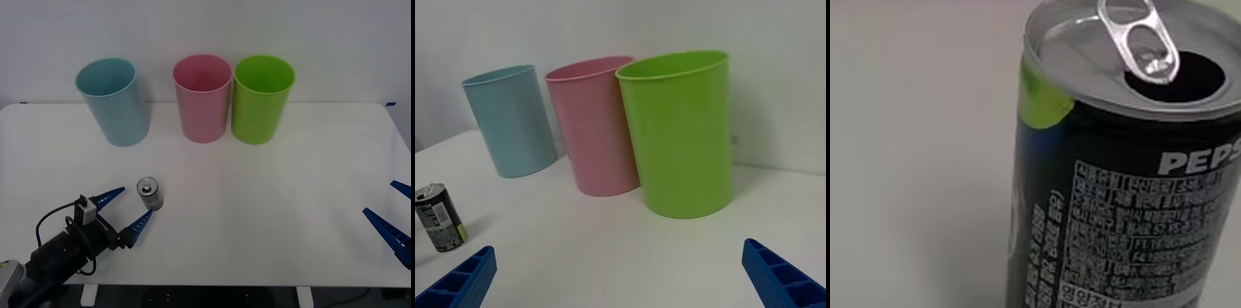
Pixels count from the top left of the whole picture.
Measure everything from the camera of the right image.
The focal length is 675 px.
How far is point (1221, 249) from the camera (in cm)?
23.7
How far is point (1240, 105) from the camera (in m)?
0.13
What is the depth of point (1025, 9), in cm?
37.8
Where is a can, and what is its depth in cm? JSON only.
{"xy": [1130, 218], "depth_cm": 13.7}
